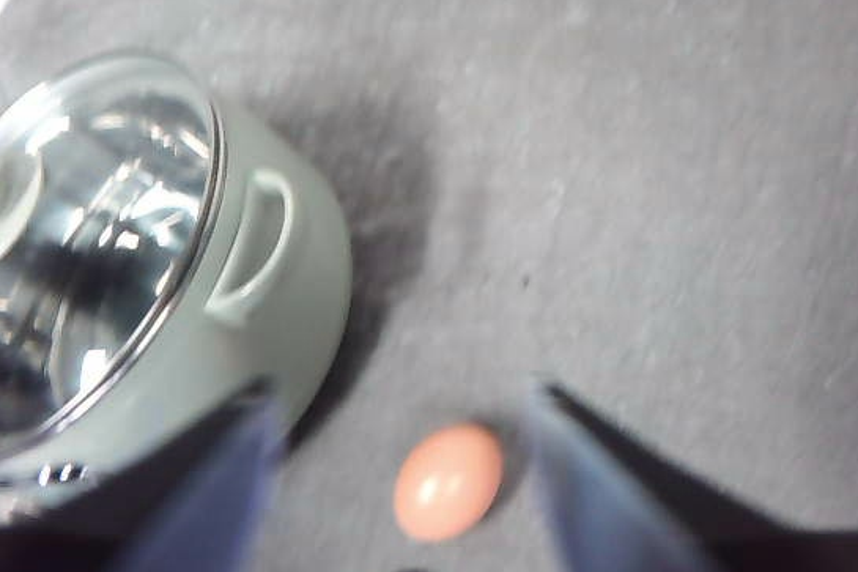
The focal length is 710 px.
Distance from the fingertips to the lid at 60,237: 37.7 centimetres.
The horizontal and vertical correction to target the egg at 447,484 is 2.1 centimetres to the right and 14.1 centimetres down.
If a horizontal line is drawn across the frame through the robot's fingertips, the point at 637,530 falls below it.
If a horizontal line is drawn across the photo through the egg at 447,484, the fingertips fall above it.
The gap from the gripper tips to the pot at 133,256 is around 37.5 centimetres.
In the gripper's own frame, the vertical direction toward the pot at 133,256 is down.
